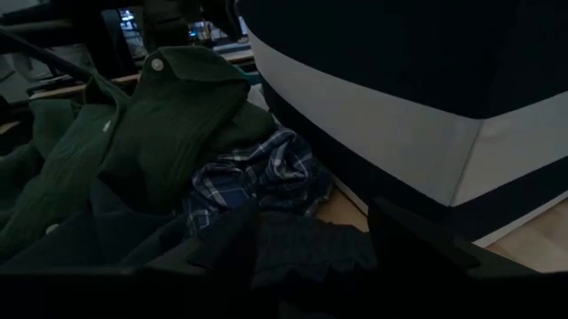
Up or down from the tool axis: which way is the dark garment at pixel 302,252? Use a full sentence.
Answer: To aim directly at the dark garment at pixel 302,252, the end effector must shift, in its own frame, down.
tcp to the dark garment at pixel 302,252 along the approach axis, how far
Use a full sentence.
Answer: The dark garment at pixel 302,252 lies ahead of the gripper tips, along the gripper axis, by 35 mm.
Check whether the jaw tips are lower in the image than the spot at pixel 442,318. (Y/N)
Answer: N.
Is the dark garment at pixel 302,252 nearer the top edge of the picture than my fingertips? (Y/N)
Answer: N.
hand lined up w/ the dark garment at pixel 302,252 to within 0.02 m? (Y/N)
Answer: N
